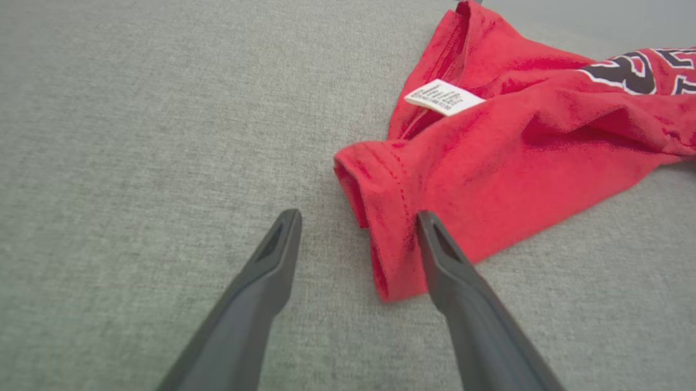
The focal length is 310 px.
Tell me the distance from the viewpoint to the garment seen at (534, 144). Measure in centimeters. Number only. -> 15.3
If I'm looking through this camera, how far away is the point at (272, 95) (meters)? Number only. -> 0.161
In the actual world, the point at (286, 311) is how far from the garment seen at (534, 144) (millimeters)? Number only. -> 142
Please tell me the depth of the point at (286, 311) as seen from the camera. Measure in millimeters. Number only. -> 104
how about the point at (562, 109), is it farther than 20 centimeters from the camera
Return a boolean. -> False
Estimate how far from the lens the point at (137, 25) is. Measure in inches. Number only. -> 7.3
